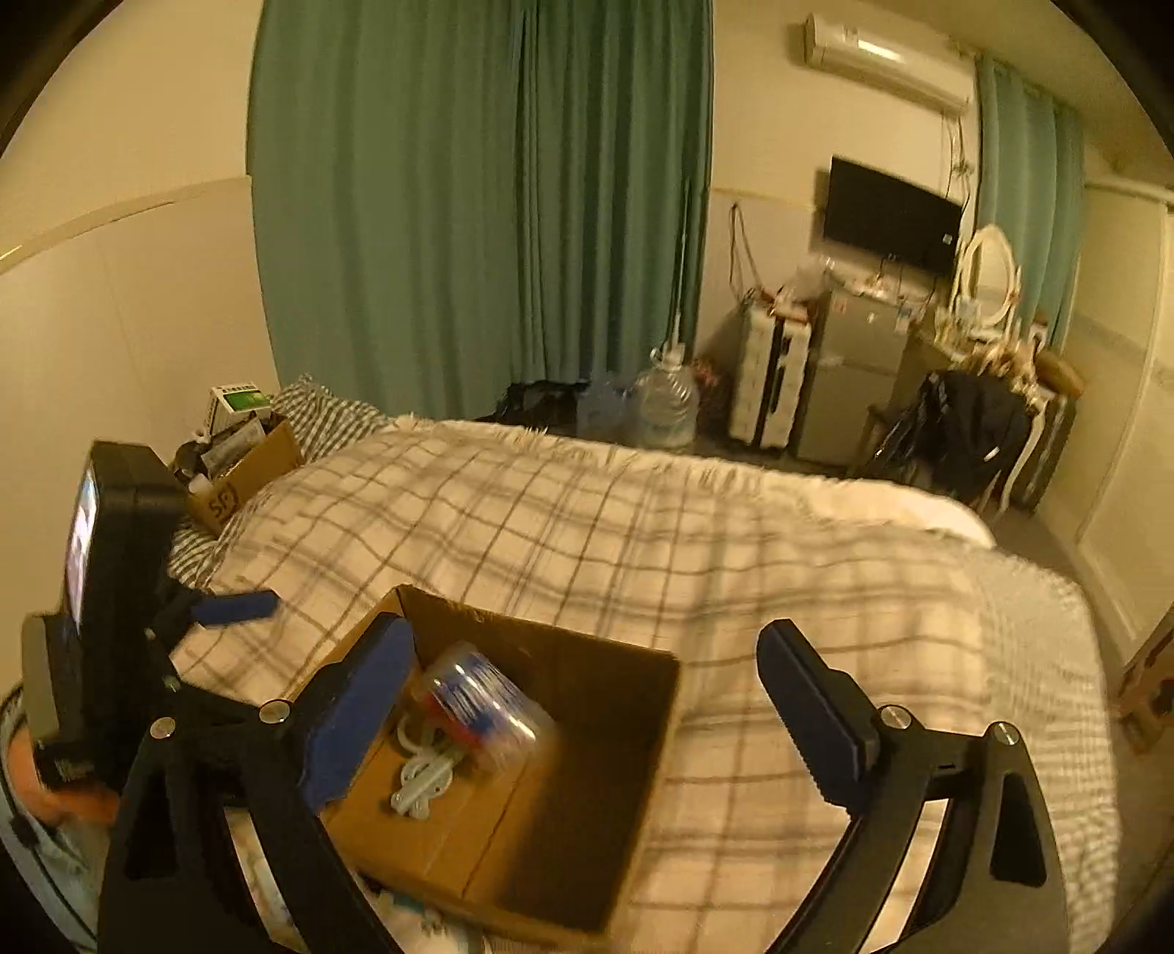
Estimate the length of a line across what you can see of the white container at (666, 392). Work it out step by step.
True size ≈ 24.8 cm
Edge pixels: (635, 398), (698, 398)
Size in pixels = 698 − 635 = 63 px
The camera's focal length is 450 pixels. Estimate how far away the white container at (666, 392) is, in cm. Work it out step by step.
Distance from the camera = focal length × true size ÷ size in pixels = 450 × 24.8 ÷ 63 = 177.1 cm
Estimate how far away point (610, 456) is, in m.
0.715
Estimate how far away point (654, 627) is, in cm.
38.2
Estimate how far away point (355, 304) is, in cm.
107.8
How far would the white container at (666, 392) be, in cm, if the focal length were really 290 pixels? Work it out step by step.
Distance from the camera = focal length × true size ÷ size in pixels = 290 × 24.8 ÷ 63 = 114.2 cm
